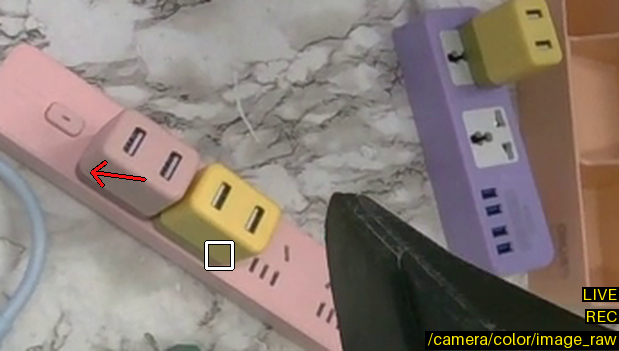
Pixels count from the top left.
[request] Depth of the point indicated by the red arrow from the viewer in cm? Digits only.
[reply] 31.8
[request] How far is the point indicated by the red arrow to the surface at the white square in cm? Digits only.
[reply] 6.8
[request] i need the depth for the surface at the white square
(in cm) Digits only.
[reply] 34.6
